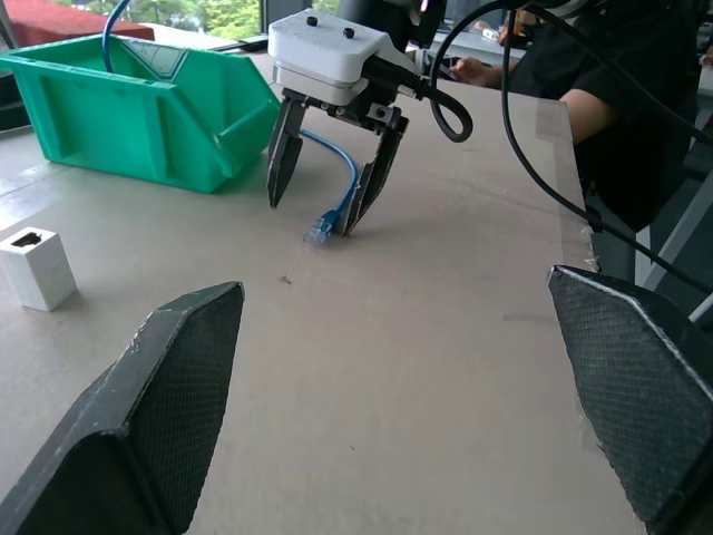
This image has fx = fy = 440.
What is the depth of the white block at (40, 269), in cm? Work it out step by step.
Physical size ≈ 3.9 cm
Edge pixels: (21, 231), (58, 305)
Apparent size = sqrt((58 - 21)^2 + (305 - 231)^2) = 83 px
Distance = focal length * physical size / apparent size = 440 * 3.9 / 83 = 20.7 cm
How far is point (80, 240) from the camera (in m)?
0.26
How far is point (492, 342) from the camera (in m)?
0.22
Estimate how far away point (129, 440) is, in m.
0.06
